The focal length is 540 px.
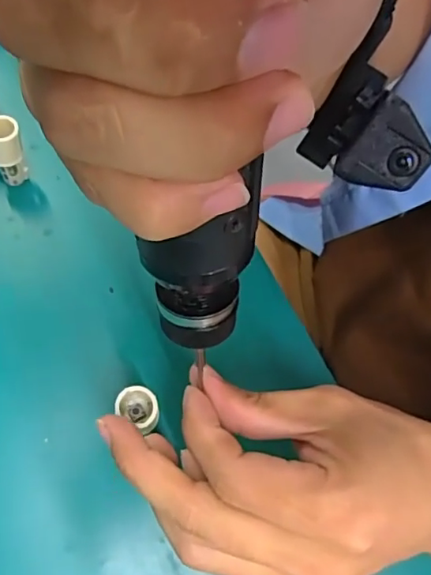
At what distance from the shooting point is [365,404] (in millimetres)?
209

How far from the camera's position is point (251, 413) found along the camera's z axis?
0.204 metres

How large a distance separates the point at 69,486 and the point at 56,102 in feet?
0.704

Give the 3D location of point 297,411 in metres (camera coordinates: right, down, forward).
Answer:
(0.029, 0.047, 0.207)

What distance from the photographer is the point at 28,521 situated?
247 mm

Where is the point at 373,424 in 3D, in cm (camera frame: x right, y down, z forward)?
(5.5, 5.0, 20.1)

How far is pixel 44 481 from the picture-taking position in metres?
0.256

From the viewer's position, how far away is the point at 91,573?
0.240 m

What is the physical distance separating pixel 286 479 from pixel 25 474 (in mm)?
145

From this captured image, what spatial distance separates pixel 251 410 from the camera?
20.4 cm

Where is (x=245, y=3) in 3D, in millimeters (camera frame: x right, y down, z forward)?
(4, -43, 85)

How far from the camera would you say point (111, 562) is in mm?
243

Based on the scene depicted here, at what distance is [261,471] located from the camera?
0.179 metres

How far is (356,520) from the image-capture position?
17.1cm
